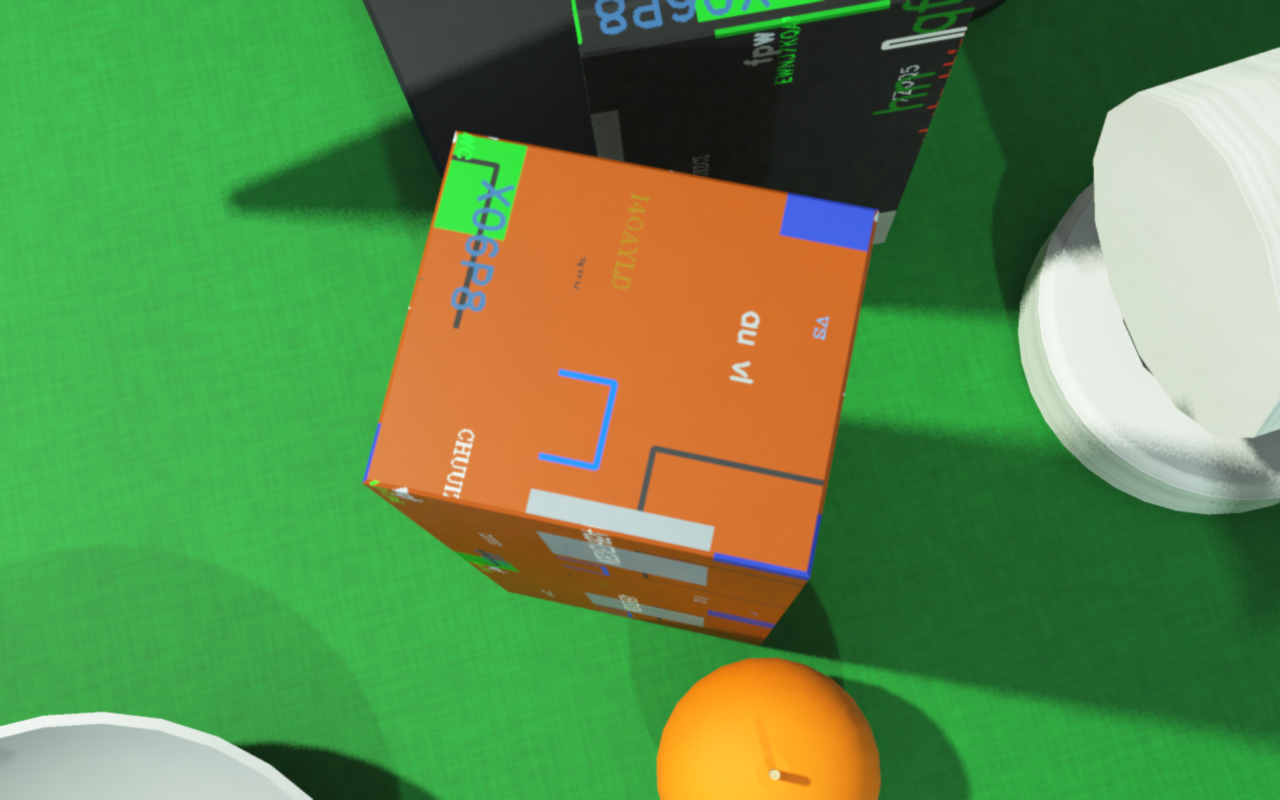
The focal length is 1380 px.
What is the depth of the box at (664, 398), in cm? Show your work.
Physical size ≈ 8.1 cm
Endpoints: (398, 348), (837, 431)
Size in the image = √((837 - 398)² + (431 - 348)²) = 447 px
Depth = focal length × physical size / size in the image = 1380 × 8.1 / 447 = 25.0 cm
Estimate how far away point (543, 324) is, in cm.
25.1
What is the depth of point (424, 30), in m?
0.47
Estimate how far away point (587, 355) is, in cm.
24.9
